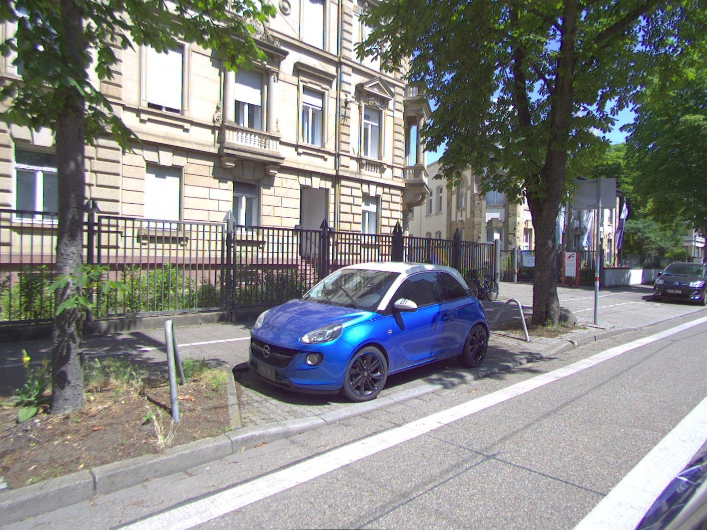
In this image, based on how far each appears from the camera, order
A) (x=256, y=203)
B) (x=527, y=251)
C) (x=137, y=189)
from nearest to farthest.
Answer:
1. (x=137, y=189)
2. (x=256, y=203)
3. (x=527, y=251)

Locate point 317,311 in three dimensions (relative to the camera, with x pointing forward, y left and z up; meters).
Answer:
(5.09, 0.42, -0.52)

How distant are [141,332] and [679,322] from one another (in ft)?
41.9

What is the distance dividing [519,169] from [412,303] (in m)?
6.05

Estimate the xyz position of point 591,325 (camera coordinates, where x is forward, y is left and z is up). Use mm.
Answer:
(10124, -5364, -1319)

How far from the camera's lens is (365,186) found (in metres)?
19.5

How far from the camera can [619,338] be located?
906 centimetres

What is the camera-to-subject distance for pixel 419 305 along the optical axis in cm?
559

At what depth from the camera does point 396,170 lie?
2082 cm

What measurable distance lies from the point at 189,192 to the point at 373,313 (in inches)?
440

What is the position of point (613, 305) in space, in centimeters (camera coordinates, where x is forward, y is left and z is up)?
(1537, -890, -132)

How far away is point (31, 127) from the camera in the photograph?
144 inches

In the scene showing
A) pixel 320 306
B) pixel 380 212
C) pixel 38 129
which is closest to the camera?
pixel 38 129

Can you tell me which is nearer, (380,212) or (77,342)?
(77,342)

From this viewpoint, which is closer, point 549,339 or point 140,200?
point 549,339

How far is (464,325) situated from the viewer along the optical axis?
241 inches

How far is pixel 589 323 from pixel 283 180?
443 inches

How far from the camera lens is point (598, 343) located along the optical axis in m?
8.39

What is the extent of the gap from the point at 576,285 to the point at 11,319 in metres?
23.5

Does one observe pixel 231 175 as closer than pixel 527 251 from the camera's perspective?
Yes

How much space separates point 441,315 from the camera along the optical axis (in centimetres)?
580

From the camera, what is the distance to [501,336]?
877cm

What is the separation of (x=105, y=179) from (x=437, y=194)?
27790 mm
